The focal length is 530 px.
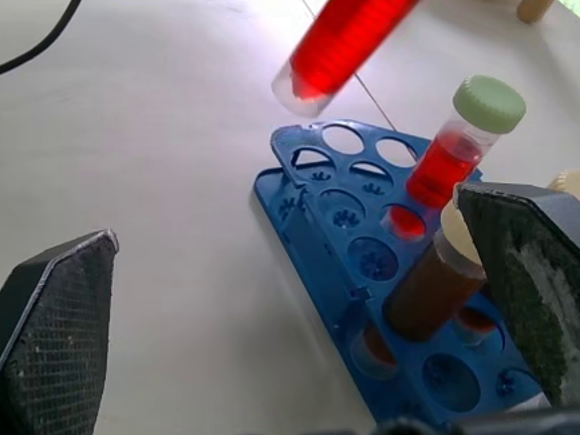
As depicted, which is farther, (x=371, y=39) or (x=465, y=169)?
(x=465, y=169)

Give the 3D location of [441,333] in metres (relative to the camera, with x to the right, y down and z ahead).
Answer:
(0.072, 0.056, 0.259)

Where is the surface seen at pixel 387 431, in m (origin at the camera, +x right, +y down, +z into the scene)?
(0.010, 0.021, 0.054)

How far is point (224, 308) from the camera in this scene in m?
0.287

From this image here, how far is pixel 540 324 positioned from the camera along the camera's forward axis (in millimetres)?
81

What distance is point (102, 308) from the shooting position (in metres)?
0.092

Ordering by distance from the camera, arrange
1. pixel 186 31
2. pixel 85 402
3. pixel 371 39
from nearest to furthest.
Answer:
1. pixel 85 402
2. pixel 371 39
3. pixel 186 31

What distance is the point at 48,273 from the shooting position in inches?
2.90

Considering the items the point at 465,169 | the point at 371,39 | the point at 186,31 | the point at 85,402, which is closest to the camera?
the point at 85,402

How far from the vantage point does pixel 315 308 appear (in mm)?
308

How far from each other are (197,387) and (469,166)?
0.180m

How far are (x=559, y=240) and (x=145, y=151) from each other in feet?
0.991

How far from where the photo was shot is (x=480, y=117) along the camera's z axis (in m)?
0.264

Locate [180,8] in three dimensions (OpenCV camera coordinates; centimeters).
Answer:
(-10.1, -19.3, 47.4)

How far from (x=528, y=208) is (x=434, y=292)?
155 millimetres

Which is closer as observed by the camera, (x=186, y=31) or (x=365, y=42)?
(x=365, y=42)

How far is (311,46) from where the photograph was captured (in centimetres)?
23.1

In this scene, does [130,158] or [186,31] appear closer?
[130,158]

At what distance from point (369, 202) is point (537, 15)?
1.522 ft

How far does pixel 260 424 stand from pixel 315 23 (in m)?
0.188

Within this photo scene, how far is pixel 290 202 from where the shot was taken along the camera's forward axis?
0.338 meters

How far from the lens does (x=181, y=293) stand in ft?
0.929

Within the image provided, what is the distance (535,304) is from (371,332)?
0.191 m
